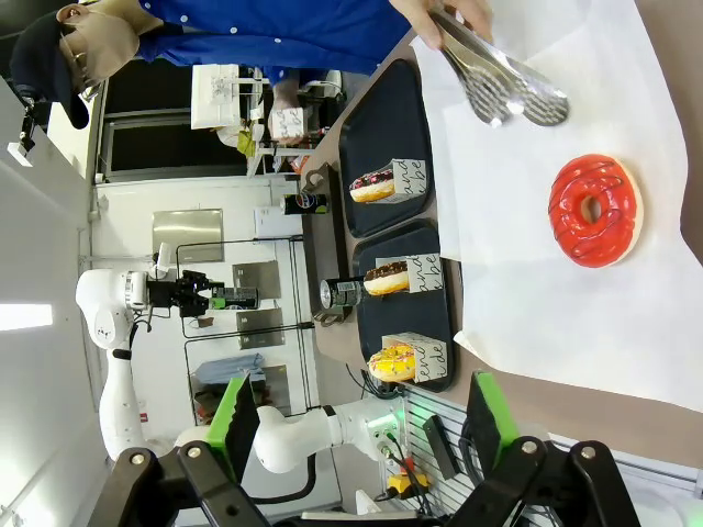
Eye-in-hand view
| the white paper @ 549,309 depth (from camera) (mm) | 373 |
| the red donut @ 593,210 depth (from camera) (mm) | 293 |
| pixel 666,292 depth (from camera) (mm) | 248 |
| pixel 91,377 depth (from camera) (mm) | 3402 |
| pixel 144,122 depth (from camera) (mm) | 4205 |
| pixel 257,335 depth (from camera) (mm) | 4664 |
